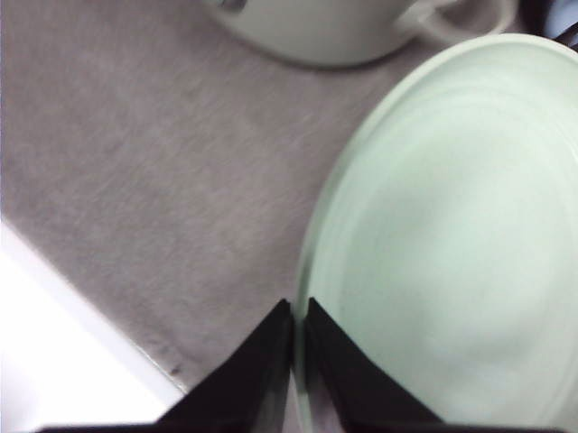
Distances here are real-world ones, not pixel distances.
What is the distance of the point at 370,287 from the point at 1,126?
264mm

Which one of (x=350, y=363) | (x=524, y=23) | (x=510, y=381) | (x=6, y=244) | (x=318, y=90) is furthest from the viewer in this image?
(x=524, y=23)

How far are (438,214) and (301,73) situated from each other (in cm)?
21.5

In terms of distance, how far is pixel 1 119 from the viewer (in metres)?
0.268

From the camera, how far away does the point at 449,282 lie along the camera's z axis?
16.4cm

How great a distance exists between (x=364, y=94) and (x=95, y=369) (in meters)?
0.294

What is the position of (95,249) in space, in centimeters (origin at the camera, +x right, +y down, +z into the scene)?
(-13.9, 2.3, 28.3)

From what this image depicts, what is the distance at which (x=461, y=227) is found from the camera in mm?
163

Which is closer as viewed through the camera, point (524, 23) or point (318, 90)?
point (318, 90)

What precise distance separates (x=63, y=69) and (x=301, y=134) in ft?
0.569

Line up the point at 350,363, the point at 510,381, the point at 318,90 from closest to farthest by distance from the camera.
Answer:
1. the point at 350,363
2. the point at 510,381
3. the point at 318,90

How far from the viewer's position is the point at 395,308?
0.155 metres

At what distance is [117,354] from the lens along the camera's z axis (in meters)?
0.284

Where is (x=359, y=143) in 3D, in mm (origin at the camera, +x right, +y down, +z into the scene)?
(20, -23, 129)

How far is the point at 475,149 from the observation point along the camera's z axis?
0.159m

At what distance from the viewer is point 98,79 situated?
287mm

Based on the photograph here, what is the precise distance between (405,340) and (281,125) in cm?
21.2

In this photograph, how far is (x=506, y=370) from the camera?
6.98 inches

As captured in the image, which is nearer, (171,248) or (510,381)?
(510,381)

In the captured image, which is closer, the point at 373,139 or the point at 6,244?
the point at 373,139

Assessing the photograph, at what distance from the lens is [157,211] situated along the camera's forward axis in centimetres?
29.5

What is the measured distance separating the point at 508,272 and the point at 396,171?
2.83 inches

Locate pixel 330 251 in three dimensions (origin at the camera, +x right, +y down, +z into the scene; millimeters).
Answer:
(12, 12, 139)
